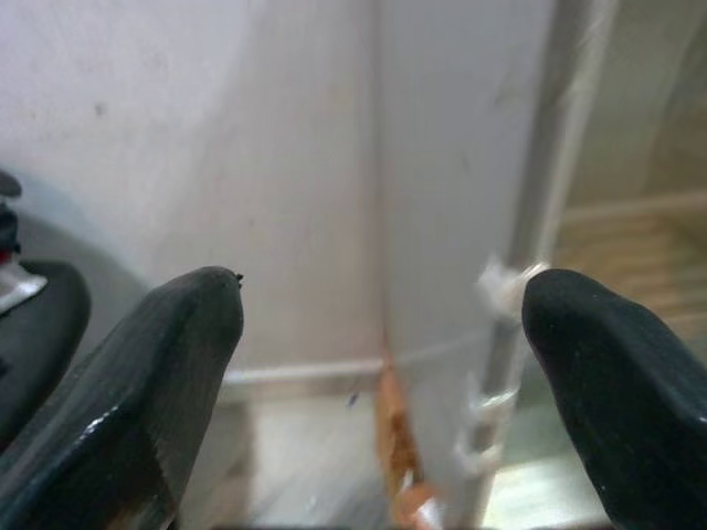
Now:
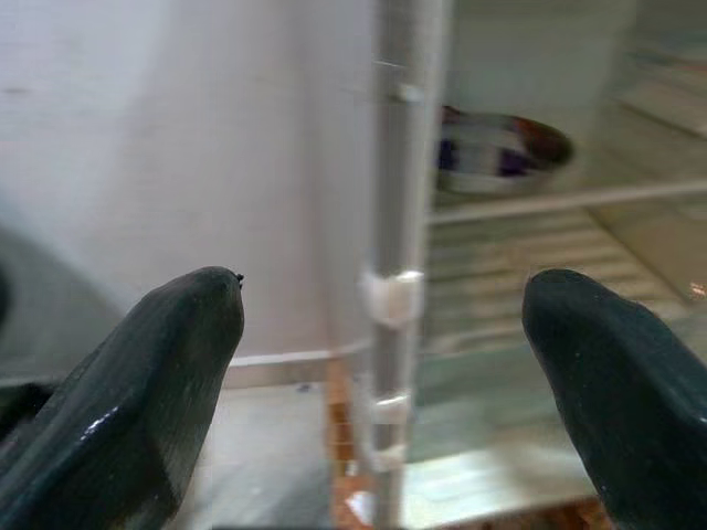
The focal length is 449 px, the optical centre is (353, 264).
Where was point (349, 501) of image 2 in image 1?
[421, 509]
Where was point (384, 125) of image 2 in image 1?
[537, 125]
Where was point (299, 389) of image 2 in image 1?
[350, 400]
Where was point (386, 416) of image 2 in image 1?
[486, 417]
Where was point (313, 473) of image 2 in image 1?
[368, 484]
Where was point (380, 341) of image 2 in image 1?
[495, 339]
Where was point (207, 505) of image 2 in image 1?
[260, 514]
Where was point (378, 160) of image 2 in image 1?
[523, 159]
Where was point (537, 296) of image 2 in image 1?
on the gripper
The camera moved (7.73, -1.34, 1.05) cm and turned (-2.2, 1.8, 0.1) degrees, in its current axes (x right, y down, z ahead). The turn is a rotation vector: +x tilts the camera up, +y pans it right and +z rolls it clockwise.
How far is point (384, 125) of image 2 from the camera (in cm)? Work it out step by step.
Same point in image 1: (537, 125)
Lens distortion: small
Without the rotation = (537, 125) rotated by (2.2, -1.8, -0.1) degrees = (523, 107)
Shift in x = 523 - 384 = 139 px
Pixels from centre = 523 - 353 = 170 px
Depth = (focal length * move right - pixels from centre * move ahead) / shift = (449 * 7.73 - 170 * 1.05) / 139 = (3470.77 - 178.5) / 139 = 3292.27 / 139 = 23.7 cm
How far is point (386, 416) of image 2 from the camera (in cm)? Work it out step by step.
Same point in image 1: (486, 417)
Lens distortion: small
Without the rotation = (486, 417) rotated by (2.2, -1.8, -0.1) degrees = (470, 397)
Shift in x = 470 - 386 = 84 px
Pixels from centre = 470 - 353 = 117 px
Depth = (focal length * move right - pixels from centre * move ahead) / shift = (449 * 7.73 - 117 * 1.05) / 84 = (3470.77 - 122.85) / 84 = 3347.92 / 84 = 39.9 cm
